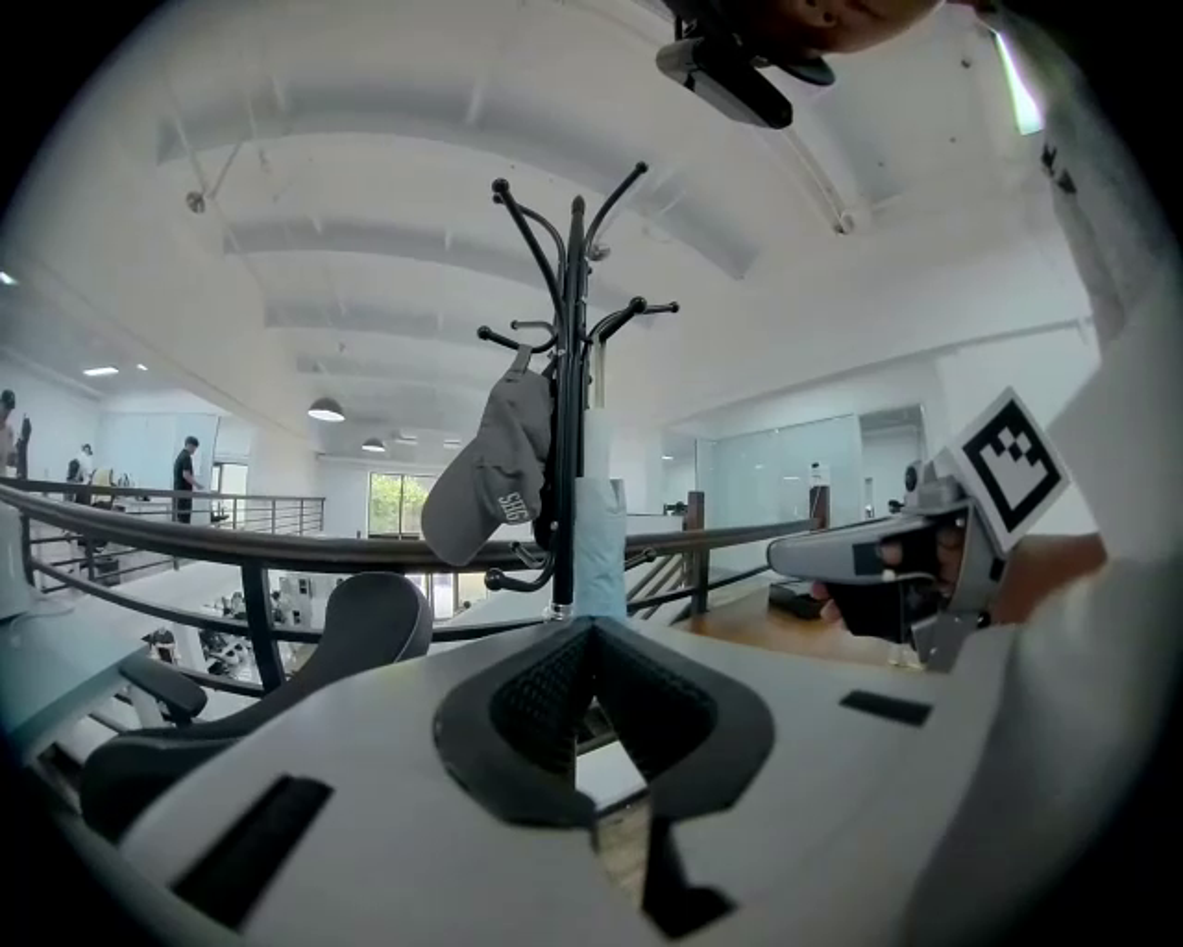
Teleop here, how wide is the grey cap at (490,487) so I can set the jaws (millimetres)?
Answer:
around 101 mm
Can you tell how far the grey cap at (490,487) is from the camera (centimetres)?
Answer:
around 30.0 cm
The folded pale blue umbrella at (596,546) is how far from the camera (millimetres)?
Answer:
around 296 mm
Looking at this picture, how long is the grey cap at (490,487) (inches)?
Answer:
around 9.9 in
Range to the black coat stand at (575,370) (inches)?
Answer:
around 15.0 in
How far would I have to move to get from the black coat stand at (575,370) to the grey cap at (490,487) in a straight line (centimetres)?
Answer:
around 20.3 cm
